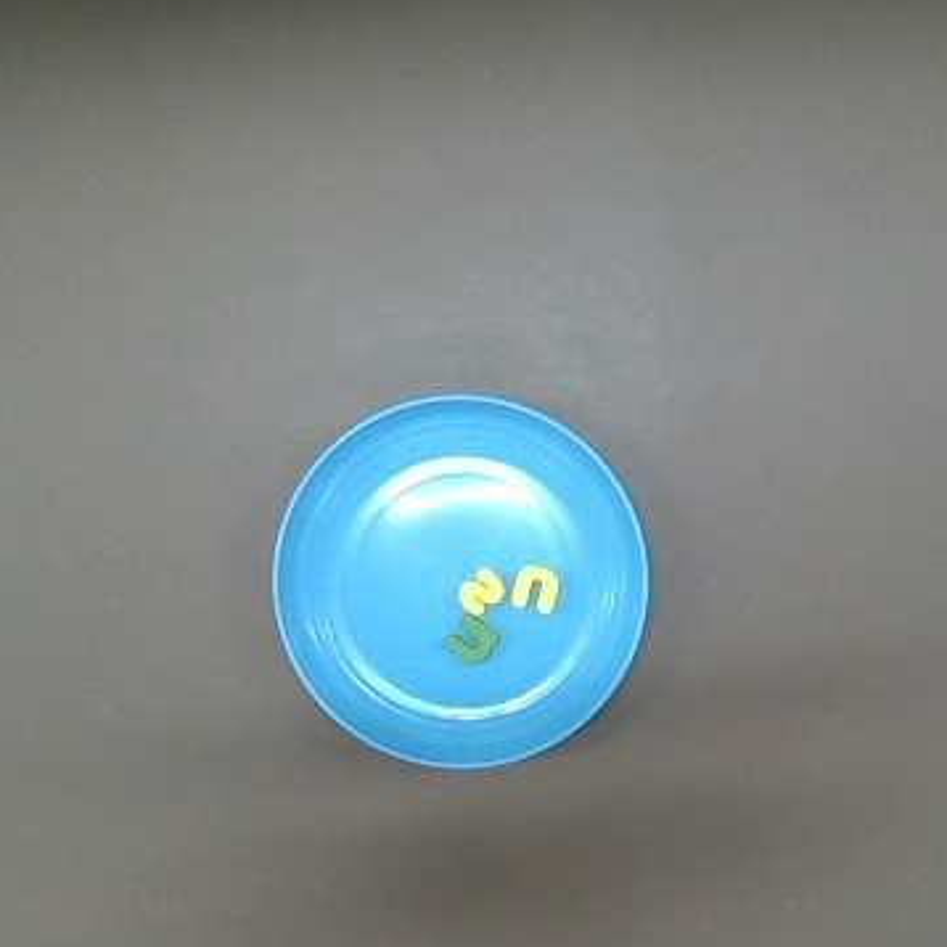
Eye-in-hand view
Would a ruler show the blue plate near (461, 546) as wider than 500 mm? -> no
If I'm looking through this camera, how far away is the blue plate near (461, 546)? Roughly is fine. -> Roughly 0.56 m from the viewpoint.
